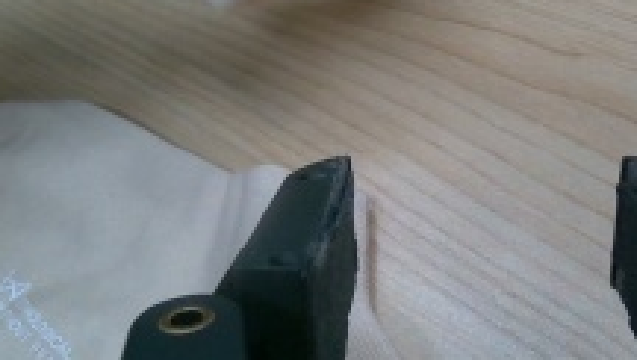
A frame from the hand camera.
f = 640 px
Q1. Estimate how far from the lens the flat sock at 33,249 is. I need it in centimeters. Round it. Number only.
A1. 20

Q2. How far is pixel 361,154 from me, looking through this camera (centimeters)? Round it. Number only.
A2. 18

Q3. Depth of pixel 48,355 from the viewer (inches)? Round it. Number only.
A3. 7

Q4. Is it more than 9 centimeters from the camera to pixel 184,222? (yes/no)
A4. Yes.

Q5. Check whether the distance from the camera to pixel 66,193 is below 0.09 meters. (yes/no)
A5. No.

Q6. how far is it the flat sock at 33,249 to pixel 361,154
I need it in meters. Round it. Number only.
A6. 0.10

